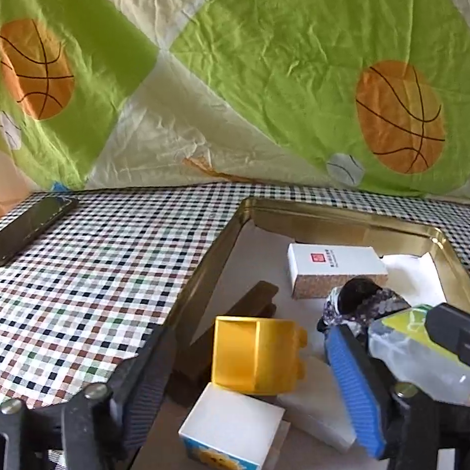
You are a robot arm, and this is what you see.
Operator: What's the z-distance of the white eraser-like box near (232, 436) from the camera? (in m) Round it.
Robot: 0.11 meters, roughly.
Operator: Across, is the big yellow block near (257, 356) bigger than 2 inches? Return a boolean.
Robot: False
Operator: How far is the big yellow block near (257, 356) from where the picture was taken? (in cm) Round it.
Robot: 13 centimeters, roughly.
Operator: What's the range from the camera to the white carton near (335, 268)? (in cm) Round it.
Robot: Estimated at 23 centimeters.
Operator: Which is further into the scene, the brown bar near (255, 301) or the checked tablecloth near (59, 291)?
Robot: It's the checked tablecloth.
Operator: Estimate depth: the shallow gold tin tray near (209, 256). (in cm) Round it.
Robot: 22 centimeters.
